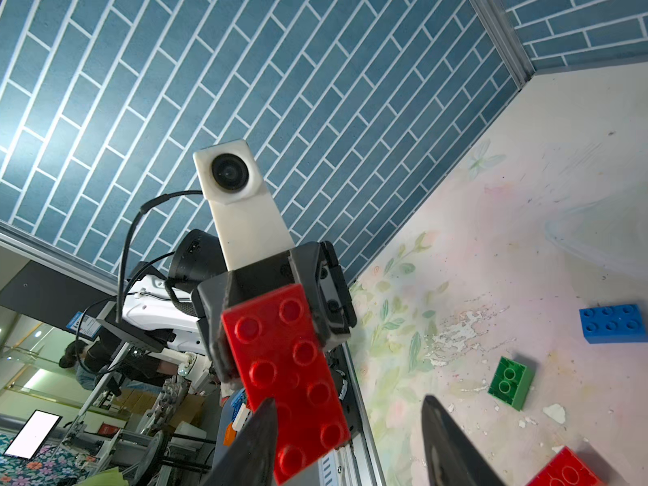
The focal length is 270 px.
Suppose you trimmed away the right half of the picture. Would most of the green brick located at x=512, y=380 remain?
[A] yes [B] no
[B] no

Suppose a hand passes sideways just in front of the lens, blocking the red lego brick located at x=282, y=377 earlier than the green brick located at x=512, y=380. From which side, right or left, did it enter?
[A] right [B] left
[B] left

